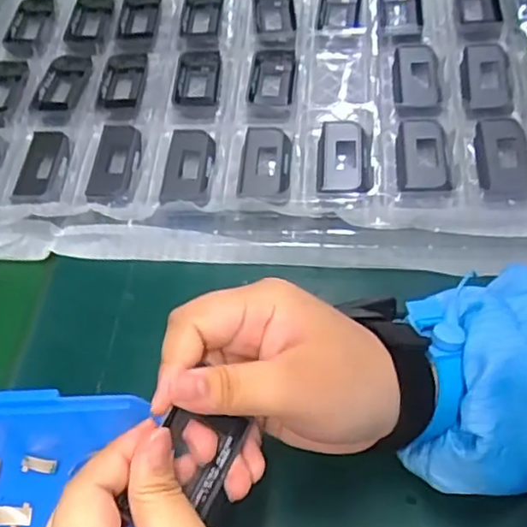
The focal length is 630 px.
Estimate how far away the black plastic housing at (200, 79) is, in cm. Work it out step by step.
Endpoints: (197, 52), (197, 107)
Actual size ≈ 4.7 cm
Size in pixels = 107 − 52 = 55 px
Depth = focal length × actual size ÷ size in pixels = 630 × 4.7 ÷ 55 = 53.8 cm
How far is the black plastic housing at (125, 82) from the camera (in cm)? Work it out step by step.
Endpoints: (122, 55), (122, 108)
Actual size ≈ 4.6 cm
Size in pixels = 108 − 55 = 53 px
Depth = focal length × actual size ÷ size in pixels = 630 × 4.6 ÷ 53 = 54.7 cm
